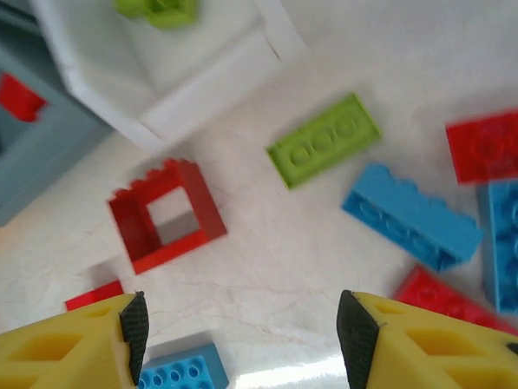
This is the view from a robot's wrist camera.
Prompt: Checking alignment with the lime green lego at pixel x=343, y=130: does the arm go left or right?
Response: right

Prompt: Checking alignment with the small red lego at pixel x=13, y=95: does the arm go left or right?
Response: left

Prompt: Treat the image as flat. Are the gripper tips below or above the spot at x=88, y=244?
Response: below

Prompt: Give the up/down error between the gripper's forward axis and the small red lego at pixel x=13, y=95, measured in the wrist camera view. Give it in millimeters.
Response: up: 14

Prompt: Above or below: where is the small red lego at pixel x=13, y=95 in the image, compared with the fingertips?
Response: above

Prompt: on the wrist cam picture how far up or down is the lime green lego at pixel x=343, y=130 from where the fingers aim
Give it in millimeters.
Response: up: 10

